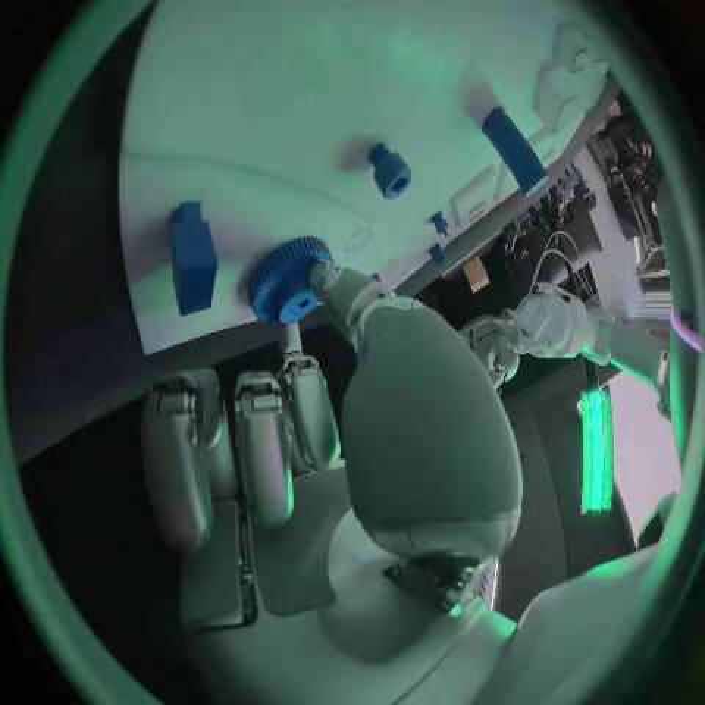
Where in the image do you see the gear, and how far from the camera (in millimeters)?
(288, 278), 103 millimeters

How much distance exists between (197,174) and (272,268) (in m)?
0.056

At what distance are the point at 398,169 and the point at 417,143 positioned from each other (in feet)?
0.106

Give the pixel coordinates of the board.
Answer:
[293,105]

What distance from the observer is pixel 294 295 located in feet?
0.347

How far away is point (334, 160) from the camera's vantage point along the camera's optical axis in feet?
0.204

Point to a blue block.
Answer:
[191, 257]

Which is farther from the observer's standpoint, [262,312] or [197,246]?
[262,312]

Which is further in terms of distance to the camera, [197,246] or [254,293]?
[254,293]

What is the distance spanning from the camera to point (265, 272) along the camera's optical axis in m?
0.095

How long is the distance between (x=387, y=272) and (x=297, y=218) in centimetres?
19.5

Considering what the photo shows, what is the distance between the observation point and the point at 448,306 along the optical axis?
7.412 feet

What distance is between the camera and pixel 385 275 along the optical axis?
26.5 centimetres

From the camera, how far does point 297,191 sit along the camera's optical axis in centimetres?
6.8

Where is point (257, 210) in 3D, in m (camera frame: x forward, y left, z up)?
(0.066, 0.035, 0.045)

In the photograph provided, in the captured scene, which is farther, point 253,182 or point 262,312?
point 262,312

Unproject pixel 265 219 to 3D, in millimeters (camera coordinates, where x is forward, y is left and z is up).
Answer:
(73, 34, 45)

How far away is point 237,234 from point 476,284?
206.3 cm

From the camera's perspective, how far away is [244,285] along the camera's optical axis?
0.105 metres

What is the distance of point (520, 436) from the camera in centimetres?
149.3
